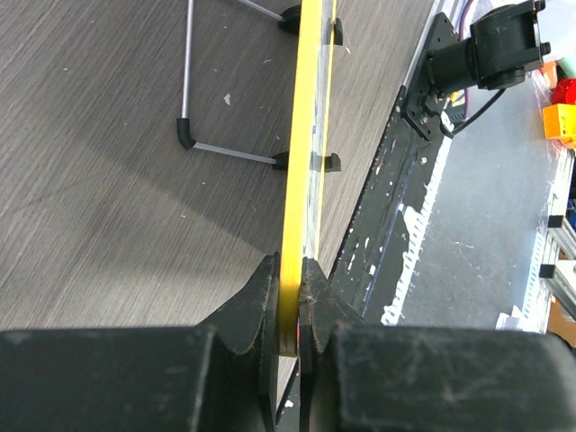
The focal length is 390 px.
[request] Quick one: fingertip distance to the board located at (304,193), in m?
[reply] 0.043
